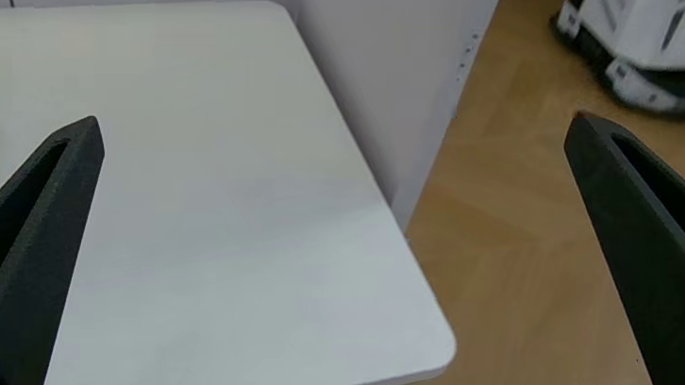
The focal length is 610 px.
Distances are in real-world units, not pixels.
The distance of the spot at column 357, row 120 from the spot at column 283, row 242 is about 21.8 cm.
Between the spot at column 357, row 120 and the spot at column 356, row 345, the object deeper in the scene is the spot at column 357, row 120.
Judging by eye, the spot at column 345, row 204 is 64.4 cm from the camera.
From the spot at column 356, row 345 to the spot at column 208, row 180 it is 23.3 cm.
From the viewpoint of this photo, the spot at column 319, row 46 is 85.4 cm away.
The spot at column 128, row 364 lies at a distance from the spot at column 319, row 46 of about 53.4 cm.
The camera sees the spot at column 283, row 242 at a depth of 58.8 cm.
